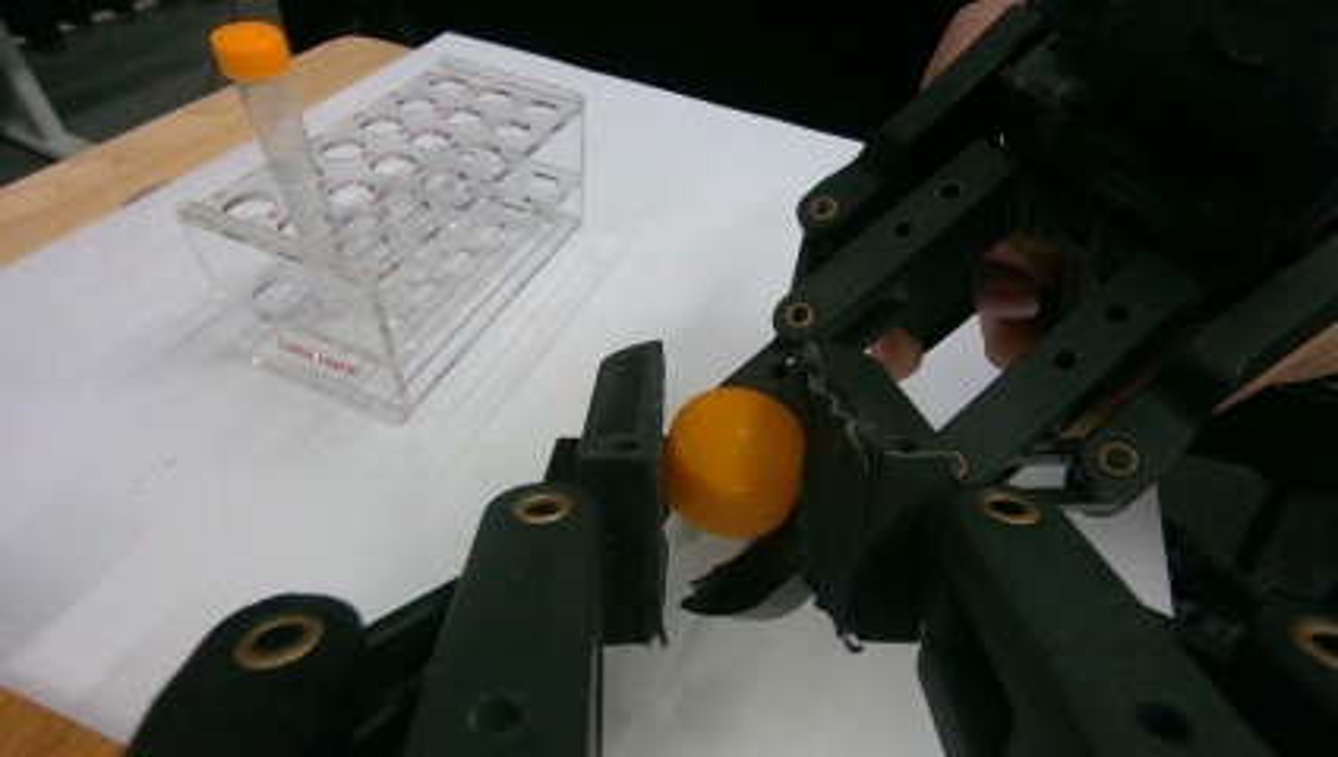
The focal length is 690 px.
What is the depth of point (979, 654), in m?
0.07
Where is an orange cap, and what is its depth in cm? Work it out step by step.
Location: (730, 465)
Opposite edges: (735, 389), (735, 537)
Apparent span = 537 − 389 = 148 px
Real span ≈ 2.1 cm
Depth = focal length × real span ÷ apparent span = 690 × 2.1 ÷ 148 = 9.8 cm
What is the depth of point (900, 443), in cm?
7.5
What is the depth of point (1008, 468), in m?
0.10
